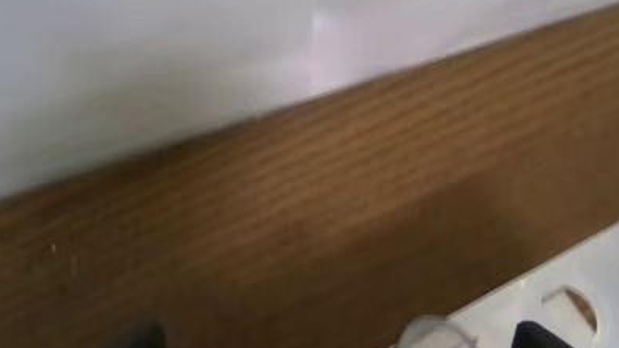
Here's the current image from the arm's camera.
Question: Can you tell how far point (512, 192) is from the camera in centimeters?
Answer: 26

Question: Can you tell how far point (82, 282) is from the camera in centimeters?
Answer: 24

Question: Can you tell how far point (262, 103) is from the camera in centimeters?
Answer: 27

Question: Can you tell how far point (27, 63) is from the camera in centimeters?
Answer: 20

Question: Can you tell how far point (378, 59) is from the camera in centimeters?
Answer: 28

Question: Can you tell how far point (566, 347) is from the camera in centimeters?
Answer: 8

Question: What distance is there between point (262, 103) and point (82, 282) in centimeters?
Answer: 12

